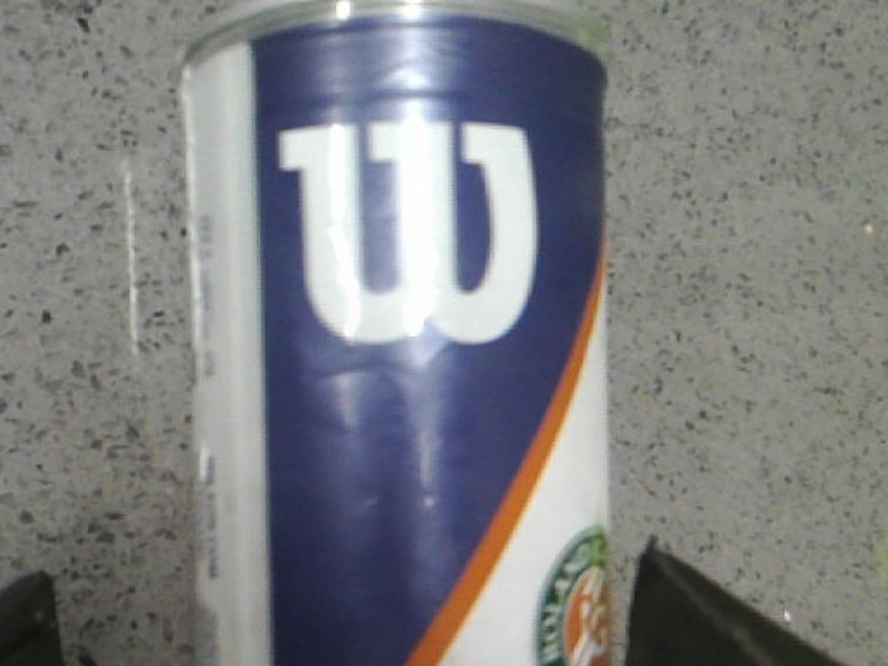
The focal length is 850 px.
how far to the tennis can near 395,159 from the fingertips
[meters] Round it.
about 0.06 m
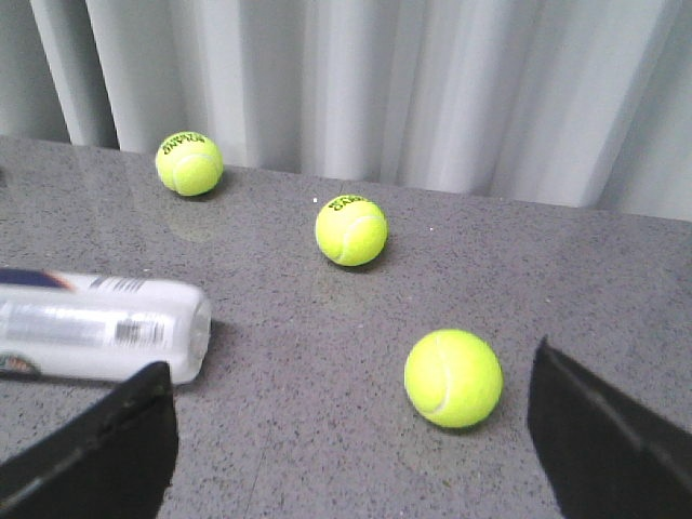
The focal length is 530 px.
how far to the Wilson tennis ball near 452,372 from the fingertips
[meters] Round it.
about 0.25 m
